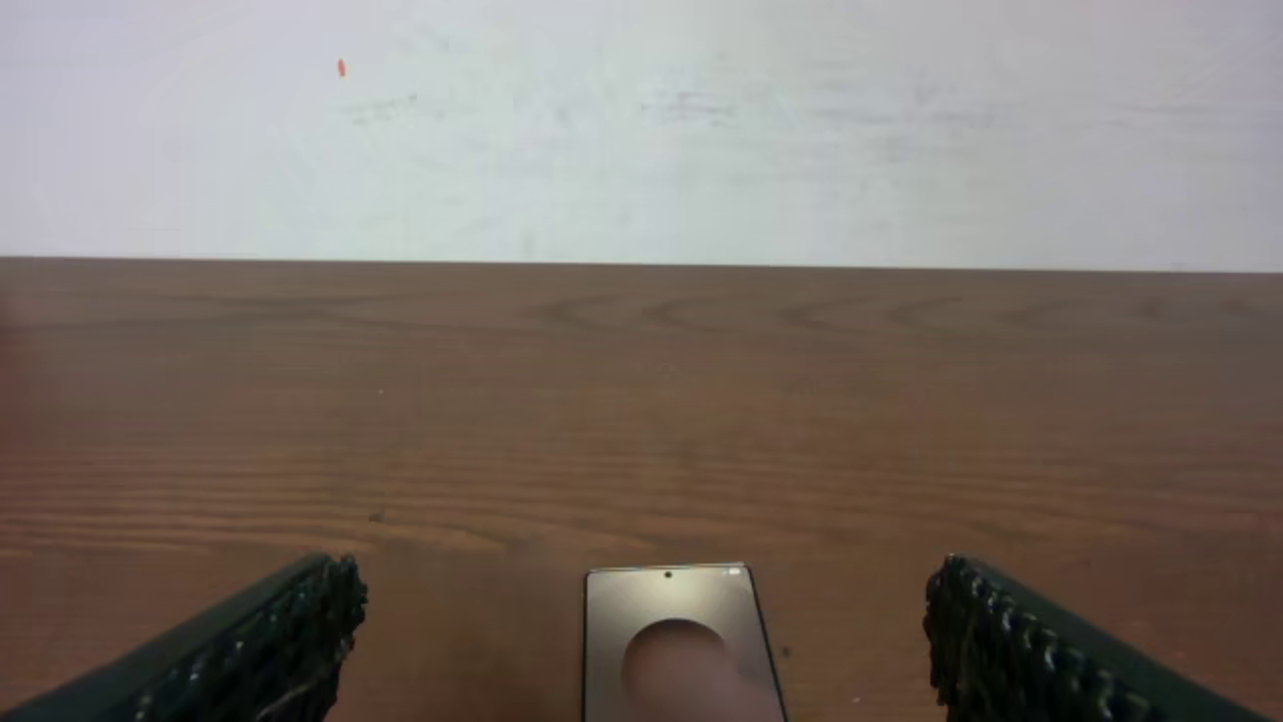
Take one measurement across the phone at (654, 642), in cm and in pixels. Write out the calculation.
Real size ~ 7.8 cm
Endpoints: (584, 642), (768, 642)
Apparent size = 768 - 584 = 184 px
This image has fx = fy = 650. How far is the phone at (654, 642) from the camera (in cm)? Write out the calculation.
Distance from the camera = focal length * real size / apparent size = 650 * 7.8 / 184 = 27.6 cm
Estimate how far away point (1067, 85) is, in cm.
56.7
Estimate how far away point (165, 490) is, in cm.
33.9
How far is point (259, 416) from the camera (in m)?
0.40
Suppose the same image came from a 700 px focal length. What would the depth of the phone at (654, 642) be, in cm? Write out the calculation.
Distance from the camera = focal length * real size / apparent size = 700 * 7.8 / 184 = 29.7 cm
